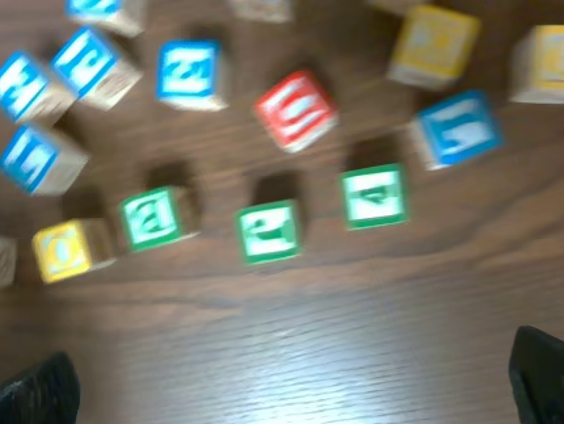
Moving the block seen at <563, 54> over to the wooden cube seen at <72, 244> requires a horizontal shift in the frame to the left.
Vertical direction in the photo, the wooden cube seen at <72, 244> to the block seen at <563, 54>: up.
